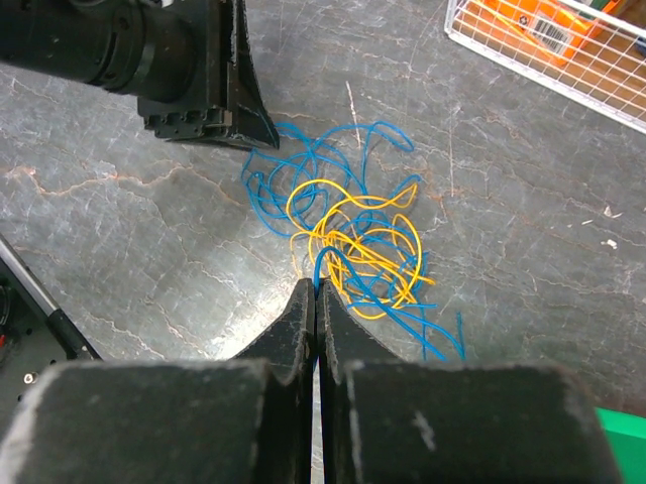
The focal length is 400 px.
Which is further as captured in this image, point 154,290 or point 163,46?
point 154,290

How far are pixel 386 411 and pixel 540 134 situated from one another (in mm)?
355

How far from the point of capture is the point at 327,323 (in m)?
0.102

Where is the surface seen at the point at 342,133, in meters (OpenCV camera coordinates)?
(0.019, -0.097, 0.351)

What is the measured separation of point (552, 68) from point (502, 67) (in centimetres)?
3.9

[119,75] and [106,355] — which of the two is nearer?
[119,75]

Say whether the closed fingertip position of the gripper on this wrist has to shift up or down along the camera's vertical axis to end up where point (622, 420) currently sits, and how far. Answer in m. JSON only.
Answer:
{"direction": "down", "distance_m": 0.076}

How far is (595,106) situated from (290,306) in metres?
0.333

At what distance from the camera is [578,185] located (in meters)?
0.309

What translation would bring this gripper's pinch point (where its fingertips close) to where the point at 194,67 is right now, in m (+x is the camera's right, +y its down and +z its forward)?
(-0.078, -0.130, 0.099)

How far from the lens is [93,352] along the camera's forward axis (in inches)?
13.67

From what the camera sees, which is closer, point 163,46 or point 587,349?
point 163,46

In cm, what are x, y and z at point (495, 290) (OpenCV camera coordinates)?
(13.4, 3.7, 30.3)

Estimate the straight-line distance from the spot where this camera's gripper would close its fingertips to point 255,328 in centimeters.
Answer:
19.3

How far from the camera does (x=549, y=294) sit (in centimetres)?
29.6

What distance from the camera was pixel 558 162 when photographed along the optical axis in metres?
0.315

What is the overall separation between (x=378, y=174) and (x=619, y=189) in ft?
0.614

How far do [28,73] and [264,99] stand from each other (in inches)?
10.96

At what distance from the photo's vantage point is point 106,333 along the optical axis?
1.145ft

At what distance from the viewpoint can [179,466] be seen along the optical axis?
2.9cm

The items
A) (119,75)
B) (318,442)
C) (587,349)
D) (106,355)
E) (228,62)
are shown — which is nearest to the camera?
(318,442)

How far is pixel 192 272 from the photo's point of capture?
0.348 metres

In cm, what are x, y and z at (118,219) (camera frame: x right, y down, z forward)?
(-19.2, -2.2, 37.1)

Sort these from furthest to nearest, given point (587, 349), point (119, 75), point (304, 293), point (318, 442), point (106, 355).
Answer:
point (106, 355)
point (587, 349)
point (119, 75)
point (304, 293)
point (318, 442)

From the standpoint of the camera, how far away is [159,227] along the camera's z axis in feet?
1.189

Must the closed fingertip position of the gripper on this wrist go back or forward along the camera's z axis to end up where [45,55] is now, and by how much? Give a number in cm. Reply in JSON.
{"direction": "forward", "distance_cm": 3.8}

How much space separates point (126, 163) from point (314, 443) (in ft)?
1.226
